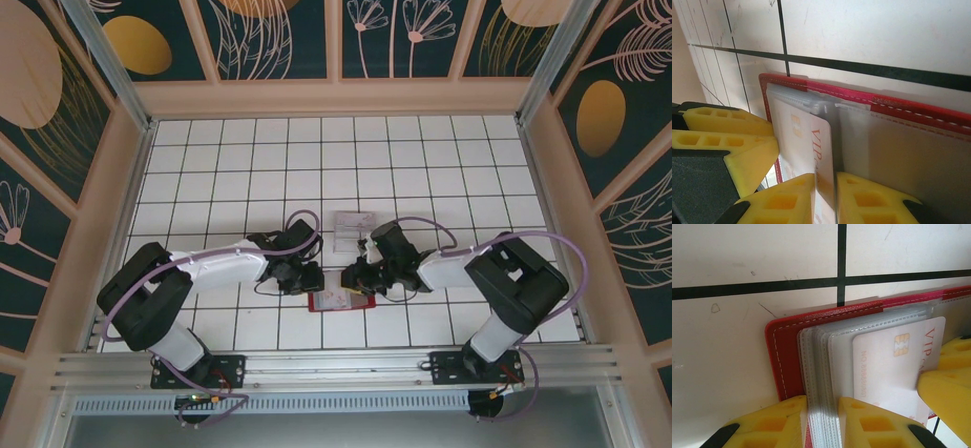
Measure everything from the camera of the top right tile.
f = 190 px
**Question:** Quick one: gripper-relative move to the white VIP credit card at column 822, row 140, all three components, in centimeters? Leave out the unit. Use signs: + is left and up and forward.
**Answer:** (0.1, 2.7, -0.2)

